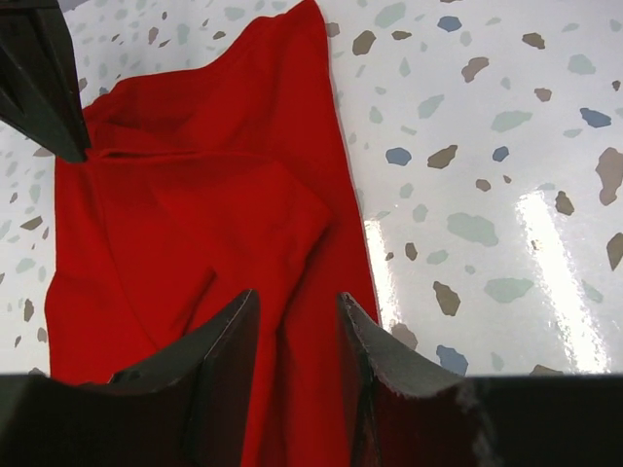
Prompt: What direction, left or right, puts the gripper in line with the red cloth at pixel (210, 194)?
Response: left

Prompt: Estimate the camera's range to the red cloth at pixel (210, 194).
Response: 25.4 centimeters

